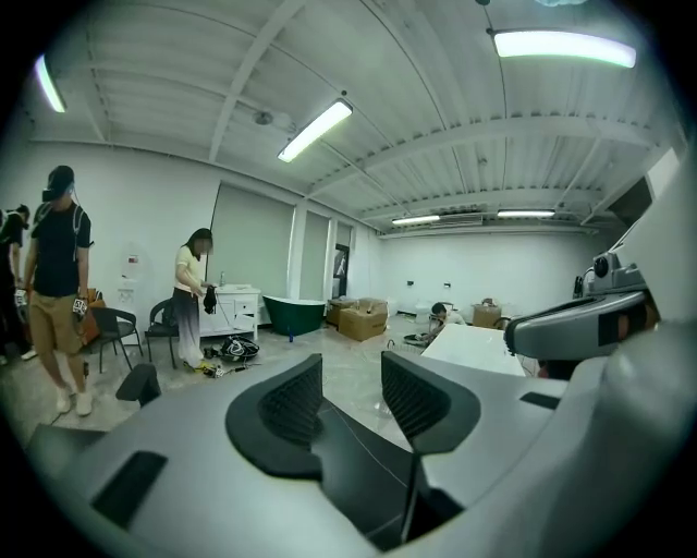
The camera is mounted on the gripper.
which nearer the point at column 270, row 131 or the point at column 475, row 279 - the point at column 270, row 131
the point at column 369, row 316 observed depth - 9.4 feet
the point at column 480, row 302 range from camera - 11.9 feet
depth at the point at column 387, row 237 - 17.4 feet
